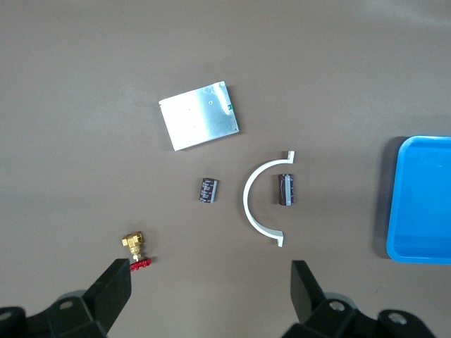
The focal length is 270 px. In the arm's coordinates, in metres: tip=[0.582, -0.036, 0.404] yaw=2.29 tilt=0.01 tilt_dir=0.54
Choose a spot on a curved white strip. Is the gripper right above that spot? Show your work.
Curved white strip: pixel (275, 234)
Going straight down, the gripper lands at: (223, 182)
Offset right in the picture ~ 0.105 m
Offset up in the picture ~ -0.111 m
Picture right, in the arm's axes = (cos(yaw), sin(yaw)) = (cos(2.29), sin(2.29)) = (-0.659, 0.752)
Picture up, in the arm's axes = (-sin(yaw), cos(yaw)) = (-0.752, -0.659)
Move = offset right * picture right + offset up * picture up = 0.105 * (-0.659, 0.752) + (-0.111) * (-0.752, -0.659) = (0.014, 0.152) m
Target = tip + move = (0.582, -0.036) + (0.014, 0.152) = (0.596, 0.116) m
Length of the move = sqrt(0.014**2 + 0.152**2) = 0.153 m
Lined up (within 0.02 m)? 0.153 >= 0.02, so no
